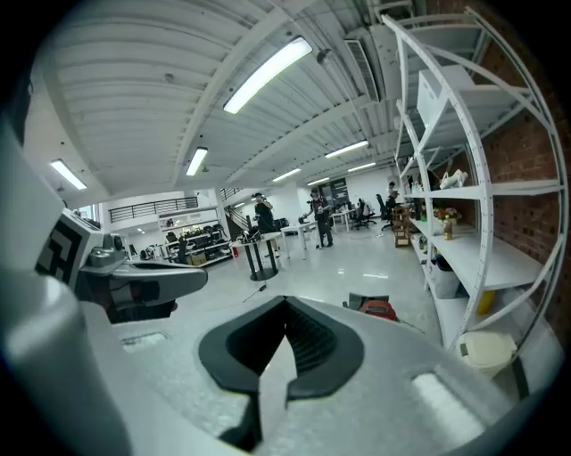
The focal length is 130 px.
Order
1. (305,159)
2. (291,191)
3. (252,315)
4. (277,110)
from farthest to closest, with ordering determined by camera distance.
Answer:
(291,191) → (305,159) → (277,110) → (252,315)

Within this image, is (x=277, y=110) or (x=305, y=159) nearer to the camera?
(x=277, y=110)

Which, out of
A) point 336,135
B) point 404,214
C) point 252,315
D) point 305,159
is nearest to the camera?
point 252,315

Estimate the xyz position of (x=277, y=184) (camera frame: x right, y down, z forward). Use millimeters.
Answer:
(-314, -1797, 5122)

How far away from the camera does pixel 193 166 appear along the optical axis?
7.810 feet

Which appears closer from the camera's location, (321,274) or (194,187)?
(321,274)

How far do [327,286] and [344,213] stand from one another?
3.517m

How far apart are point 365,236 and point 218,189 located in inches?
198.07

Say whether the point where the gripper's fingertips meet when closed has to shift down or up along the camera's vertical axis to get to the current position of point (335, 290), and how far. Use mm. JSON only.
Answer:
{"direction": "down", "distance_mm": 704}

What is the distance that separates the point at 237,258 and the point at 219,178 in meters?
2.804

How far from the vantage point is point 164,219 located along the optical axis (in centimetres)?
295.2

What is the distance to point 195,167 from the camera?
2.452m

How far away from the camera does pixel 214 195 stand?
14.143 feet

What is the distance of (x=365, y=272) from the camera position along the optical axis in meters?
1.760

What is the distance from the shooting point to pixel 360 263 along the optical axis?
211.1 centimetres

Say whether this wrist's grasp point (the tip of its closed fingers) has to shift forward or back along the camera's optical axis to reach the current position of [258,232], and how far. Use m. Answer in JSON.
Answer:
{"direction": "forward", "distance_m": 2.007}

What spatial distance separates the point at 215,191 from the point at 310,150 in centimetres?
341.8

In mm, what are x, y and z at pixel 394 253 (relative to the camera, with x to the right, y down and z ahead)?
(1997, 421, 2066)

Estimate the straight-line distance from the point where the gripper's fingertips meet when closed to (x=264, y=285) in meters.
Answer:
2.063

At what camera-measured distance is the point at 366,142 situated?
2.740 metres

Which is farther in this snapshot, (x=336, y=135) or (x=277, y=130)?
(x=336, y=135)

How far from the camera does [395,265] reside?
1663mm

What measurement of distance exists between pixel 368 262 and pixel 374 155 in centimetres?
473.8

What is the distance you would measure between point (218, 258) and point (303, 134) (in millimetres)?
4066

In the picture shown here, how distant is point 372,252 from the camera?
2.417 metres

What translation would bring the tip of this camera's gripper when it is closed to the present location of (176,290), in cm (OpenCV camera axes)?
(-10.5, 0.9, 0.2)

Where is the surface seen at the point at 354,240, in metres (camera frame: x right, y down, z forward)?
(1.947, 0.271, 3.575)
